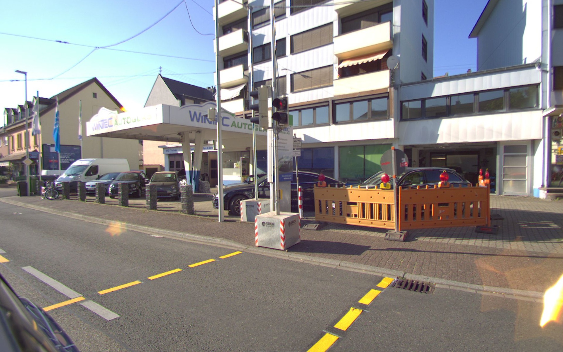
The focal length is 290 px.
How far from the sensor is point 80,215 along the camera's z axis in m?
10.9

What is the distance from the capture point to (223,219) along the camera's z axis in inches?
340

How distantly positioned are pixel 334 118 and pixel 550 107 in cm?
999

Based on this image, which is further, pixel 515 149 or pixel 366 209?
pixel 515 149

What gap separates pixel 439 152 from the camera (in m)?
24.1

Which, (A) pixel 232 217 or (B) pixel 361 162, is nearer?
(A) pixel 232 217

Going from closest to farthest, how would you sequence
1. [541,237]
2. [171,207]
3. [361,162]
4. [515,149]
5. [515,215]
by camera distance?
[541,237] < [515,215] < [171,207] < [515,149] < [361,162]

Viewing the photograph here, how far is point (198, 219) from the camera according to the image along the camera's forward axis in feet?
30.2

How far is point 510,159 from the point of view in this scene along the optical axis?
46.7 feet

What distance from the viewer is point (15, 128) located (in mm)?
37567

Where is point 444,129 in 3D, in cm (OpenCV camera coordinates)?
(873, -232, 1525)

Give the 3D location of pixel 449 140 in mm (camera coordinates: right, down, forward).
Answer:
(8933, -1729, 15124)

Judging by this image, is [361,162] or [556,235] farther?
[361,162]

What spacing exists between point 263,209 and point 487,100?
1821cm

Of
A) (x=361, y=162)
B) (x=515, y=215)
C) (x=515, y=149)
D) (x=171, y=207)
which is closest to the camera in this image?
(x=515, y=215)

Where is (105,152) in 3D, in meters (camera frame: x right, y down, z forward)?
(-22.44, -2.81, 38.30)

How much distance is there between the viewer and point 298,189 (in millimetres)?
8648

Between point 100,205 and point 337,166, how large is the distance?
13345 millimetres

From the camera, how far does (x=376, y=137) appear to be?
1662 centimetres

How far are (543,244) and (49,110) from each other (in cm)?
4241

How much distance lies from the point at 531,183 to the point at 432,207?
11036mm

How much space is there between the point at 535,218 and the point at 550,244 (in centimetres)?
318

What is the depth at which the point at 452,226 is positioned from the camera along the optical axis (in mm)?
6702
